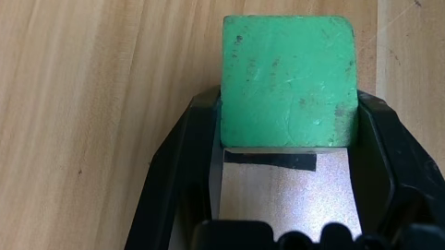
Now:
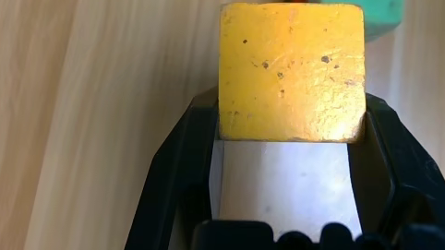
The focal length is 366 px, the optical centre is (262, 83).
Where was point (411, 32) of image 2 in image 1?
hidden
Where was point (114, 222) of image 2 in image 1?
out of view
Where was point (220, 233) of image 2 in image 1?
on the gripper
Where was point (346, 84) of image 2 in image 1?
moved
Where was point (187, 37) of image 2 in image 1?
[111, 138]
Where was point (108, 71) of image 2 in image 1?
[4, 189]
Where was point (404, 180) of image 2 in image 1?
on the gripper
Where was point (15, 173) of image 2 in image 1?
out of view
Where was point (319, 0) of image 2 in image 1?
hidden
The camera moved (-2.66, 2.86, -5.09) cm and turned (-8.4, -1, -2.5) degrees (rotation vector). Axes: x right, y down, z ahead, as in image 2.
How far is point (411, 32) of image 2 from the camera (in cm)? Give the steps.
Match in image 1: hidden, so can't triangulate
Estimated depth ≈ 25.4 cm
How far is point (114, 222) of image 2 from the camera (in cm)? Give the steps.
Match in image 1: out of view, so can't triangulate
Estimated depth ≈ 22.7 cm
